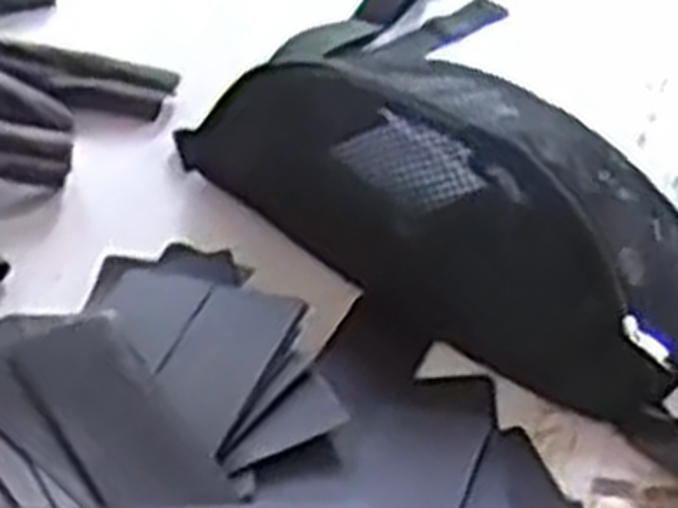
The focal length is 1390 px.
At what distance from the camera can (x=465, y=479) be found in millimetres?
563

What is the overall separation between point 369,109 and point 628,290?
153 mm

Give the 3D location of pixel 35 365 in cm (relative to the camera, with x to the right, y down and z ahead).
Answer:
(-13.0, 4.8, 61.3)

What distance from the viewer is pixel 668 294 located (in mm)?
616

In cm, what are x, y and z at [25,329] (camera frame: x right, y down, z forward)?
(-13.8, 3.3, 62.9)

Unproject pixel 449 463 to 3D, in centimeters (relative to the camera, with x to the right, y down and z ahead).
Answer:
(4.6, 8.6, 57.1)

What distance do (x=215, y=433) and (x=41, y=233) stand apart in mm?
190

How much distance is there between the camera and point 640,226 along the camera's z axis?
0.640 meters

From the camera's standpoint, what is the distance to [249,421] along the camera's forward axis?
0.580 meters

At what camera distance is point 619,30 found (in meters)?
0.825

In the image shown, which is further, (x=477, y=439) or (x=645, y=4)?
(x=645, y=4)

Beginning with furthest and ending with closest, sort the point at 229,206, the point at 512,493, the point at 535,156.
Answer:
the point at 229,206
the point at 535,156
the point at 512,493

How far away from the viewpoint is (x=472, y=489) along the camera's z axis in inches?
22.02

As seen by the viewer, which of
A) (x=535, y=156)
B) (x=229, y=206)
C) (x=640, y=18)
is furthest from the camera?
(x=640, y=18)

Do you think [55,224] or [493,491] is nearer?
[493,491]

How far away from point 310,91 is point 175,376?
0.529ft

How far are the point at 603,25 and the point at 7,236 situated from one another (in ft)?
1.207

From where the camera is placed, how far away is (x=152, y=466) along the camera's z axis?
561 millimetres

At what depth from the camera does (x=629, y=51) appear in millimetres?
804

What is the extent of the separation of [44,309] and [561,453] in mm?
253

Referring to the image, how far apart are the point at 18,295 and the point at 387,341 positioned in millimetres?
180

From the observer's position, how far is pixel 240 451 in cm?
57.2

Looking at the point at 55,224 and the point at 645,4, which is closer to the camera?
the point at 55,224
